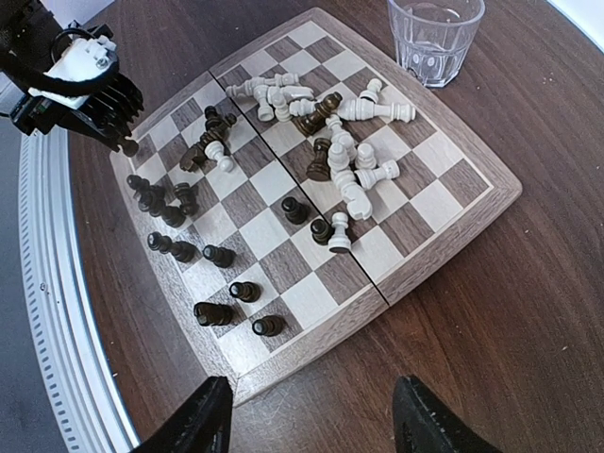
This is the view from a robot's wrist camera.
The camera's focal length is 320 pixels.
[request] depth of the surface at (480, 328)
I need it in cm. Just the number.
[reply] 21.5
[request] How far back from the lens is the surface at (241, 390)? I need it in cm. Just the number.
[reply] 21.2
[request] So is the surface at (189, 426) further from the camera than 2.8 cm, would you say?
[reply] Yes
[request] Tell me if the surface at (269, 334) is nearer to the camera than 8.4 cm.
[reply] No
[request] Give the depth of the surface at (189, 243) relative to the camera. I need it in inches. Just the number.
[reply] 9.8
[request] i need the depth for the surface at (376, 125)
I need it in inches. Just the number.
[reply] 9.8
